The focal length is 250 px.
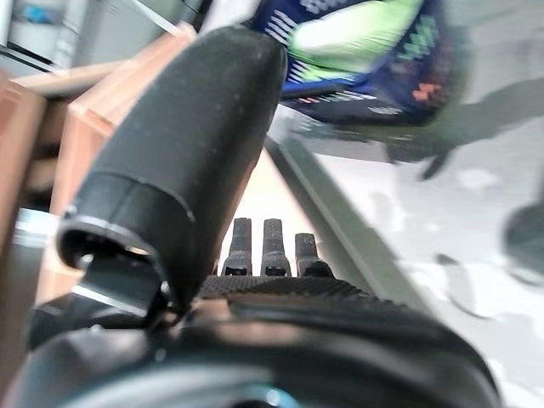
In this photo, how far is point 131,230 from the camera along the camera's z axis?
0.164 ft

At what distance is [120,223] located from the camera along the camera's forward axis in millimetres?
50

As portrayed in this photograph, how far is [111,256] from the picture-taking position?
2.21 inches

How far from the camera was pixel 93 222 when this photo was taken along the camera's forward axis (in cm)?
4.9

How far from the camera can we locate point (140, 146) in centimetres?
5.8

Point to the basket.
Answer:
[374,81]

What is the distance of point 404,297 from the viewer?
22.48 inches

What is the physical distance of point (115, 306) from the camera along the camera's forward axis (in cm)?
5.2

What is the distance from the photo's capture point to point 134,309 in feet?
0.170
